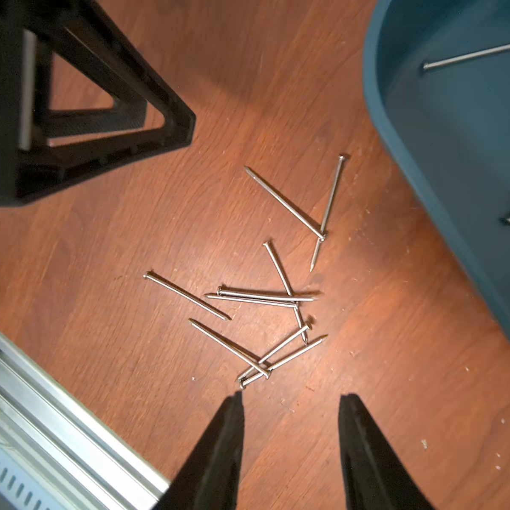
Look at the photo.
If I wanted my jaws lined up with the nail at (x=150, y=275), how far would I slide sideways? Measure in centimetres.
11.3 left

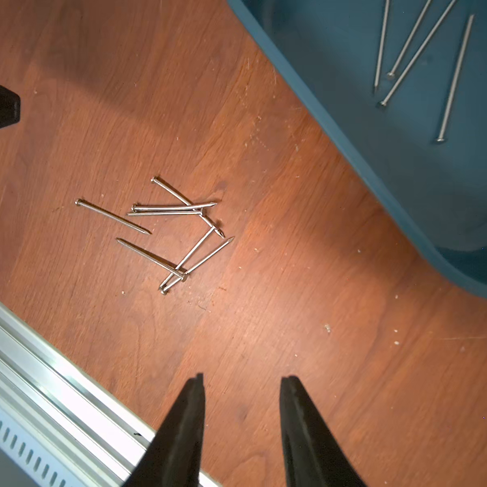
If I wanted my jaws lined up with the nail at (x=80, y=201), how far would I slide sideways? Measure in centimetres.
14.7 left

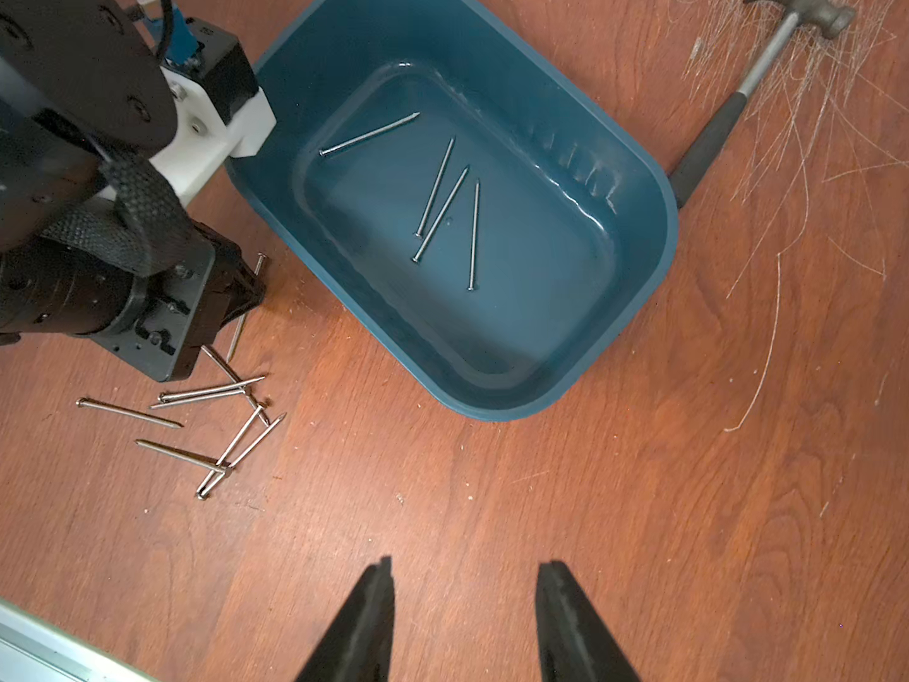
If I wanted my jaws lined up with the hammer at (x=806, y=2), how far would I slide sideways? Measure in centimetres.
21.7 right

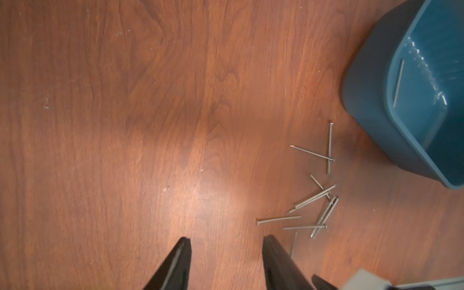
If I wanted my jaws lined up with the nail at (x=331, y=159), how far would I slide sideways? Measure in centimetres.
15.0 right

